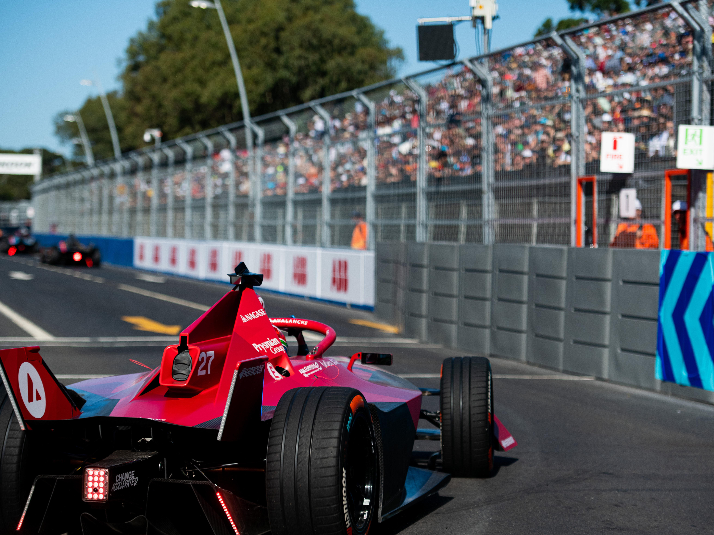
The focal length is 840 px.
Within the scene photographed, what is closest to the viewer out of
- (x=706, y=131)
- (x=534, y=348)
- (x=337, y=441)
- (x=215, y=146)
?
(x=337, y=441)

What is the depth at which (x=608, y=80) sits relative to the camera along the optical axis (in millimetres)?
9966

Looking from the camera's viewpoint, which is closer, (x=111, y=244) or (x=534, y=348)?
(x=534, y=348)

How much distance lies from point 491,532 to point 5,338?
9044 millimetres

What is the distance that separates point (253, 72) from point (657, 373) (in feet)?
118

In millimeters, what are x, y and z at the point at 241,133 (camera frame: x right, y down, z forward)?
(-3108, -3607, 22669)

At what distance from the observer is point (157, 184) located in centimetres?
3029

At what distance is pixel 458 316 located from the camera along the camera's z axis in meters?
11.4

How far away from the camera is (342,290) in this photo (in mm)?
16943

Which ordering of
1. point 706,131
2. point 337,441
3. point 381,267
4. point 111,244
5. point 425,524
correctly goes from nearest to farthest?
point 337,441 < point 425,524 < point 706,131 < point 381,267 < point 111,244

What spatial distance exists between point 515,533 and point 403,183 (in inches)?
439

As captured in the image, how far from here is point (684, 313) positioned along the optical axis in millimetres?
8121

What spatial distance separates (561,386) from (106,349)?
5.55 m

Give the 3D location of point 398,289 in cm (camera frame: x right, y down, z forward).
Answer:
(65, 35, 1336)

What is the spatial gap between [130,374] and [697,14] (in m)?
7.20

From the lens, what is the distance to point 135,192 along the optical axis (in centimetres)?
3325

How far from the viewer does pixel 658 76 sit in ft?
30.6

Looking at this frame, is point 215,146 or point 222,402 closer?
point 222,402

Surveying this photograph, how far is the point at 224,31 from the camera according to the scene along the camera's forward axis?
109ft

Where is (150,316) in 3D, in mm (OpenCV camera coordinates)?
(-3515, 841, 14332)

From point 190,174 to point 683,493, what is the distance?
76.4ft

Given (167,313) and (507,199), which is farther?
(167,313)

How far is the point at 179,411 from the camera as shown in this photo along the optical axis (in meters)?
3.58
